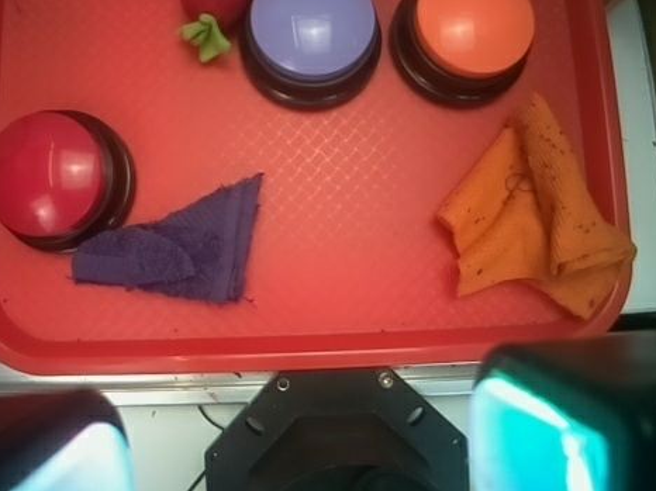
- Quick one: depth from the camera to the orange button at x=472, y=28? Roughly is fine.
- 27 centimeters
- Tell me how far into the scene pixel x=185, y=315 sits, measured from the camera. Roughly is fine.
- 28 centimeters
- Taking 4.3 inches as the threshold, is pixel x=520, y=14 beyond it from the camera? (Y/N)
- Y
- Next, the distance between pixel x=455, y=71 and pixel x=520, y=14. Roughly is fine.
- 5 centimeters
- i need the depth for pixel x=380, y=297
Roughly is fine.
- 29 centimeters
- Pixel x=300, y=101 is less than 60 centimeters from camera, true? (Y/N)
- Y
